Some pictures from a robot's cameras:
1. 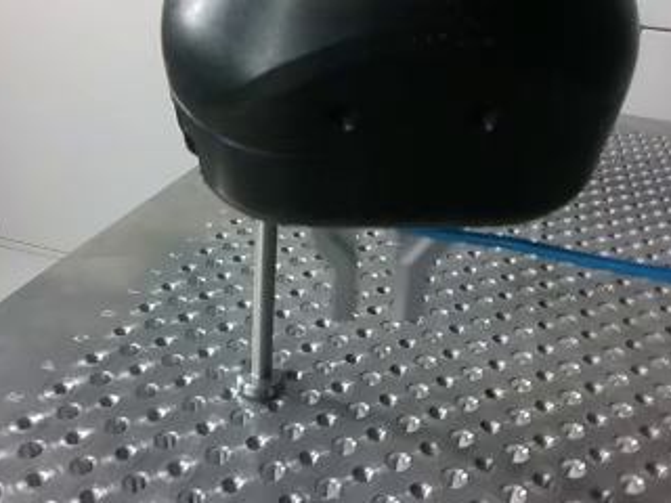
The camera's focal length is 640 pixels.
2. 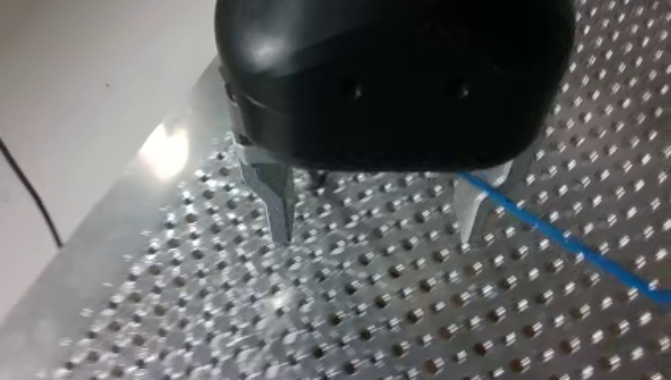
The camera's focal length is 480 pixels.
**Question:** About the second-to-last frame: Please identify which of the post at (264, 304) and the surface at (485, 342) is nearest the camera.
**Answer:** The post at (264, 304)

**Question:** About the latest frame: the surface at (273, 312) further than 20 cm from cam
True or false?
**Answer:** True

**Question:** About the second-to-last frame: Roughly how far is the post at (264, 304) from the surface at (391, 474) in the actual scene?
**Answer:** Roughly 7.5 cm

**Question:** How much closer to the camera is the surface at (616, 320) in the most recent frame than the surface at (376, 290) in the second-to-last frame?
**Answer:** 6.7 cm

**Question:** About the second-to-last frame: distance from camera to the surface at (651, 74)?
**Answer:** Roughly 101.8 cm

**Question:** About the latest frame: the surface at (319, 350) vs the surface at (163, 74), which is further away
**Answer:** The surface at (163, 74)

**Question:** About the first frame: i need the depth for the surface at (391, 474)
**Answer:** Roughly 22.1 cm

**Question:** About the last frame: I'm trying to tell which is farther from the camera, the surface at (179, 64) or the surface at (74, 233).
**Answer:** The surface at (179, 64)

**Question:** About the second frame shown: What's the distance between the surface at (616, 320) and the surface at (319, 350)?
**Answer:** Roughly 16.3 cm

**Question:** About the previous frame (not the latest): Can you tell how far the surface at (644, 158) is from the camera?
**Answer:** Roughly 54.0 cm

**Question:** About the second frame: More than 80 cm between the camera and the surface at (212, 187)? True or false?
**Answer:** False

